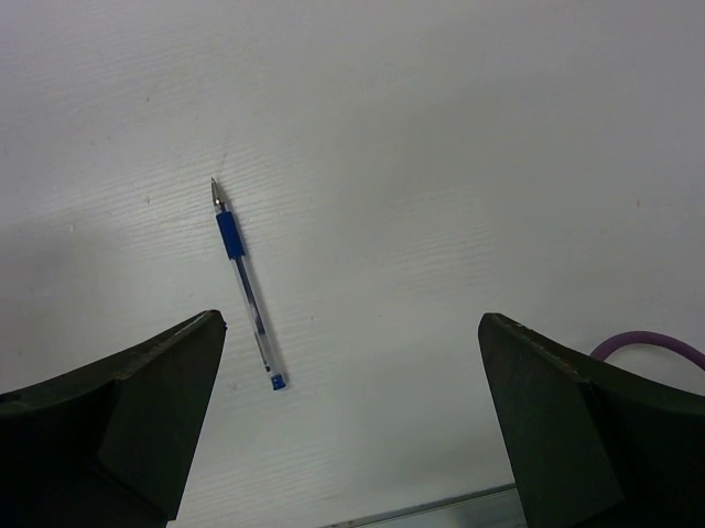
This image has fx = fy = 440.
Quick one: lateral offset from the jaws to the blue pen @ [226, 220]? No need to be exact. left by 0.08 m
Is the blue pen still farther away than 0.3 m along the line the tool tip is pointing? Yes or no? no
